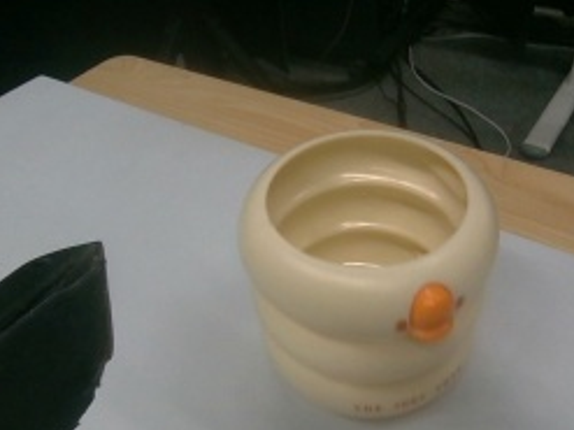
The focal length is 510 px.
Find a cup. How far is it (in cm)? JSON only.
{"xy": [370, 228], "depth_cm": 23.3}
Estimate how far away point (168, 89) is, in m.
0.504
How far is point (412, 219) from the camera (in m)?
0.224
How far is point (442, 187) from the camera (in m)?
0.209
